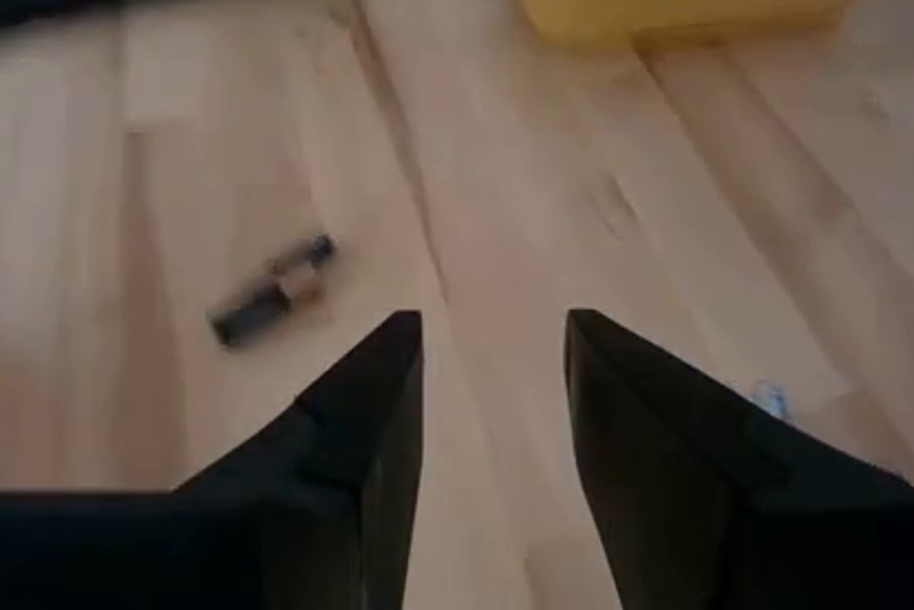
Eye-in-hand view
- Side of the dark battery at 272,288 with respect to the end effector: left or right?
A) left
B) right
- A
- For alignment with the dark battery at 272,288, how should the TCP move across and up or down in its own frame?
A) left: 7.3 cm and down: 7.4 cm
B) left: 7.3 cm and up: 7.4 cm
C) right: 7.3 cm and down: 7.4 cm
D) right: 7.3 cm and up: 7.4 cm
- A
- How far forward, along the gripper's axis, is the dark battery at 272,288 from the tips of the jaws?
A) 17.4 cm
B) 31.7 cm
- A
